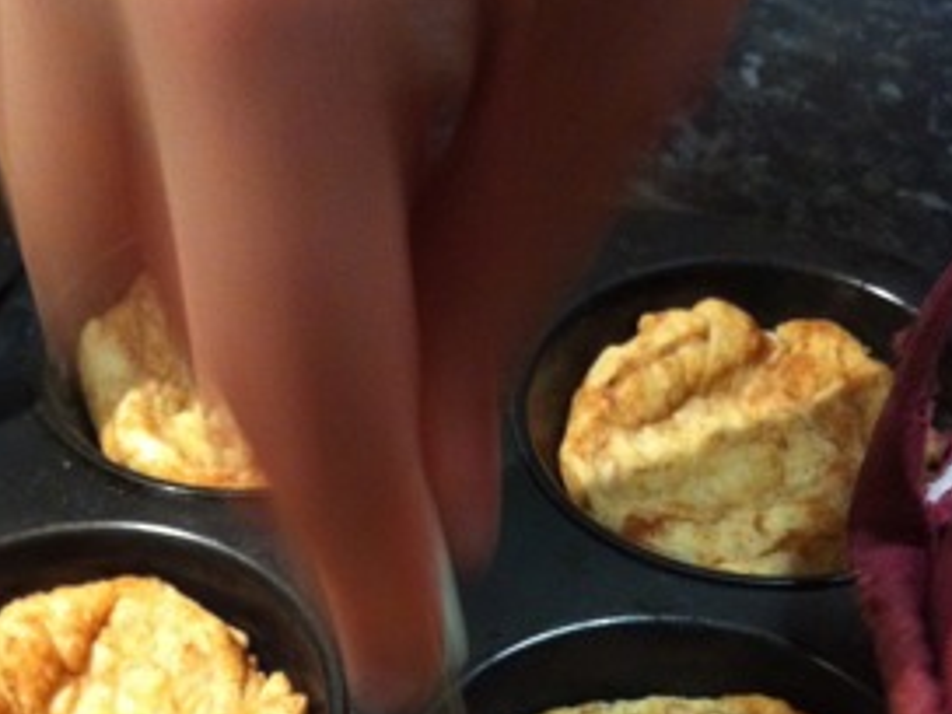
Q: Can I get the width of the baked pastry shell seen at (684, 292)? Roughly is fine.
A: 0.06 m
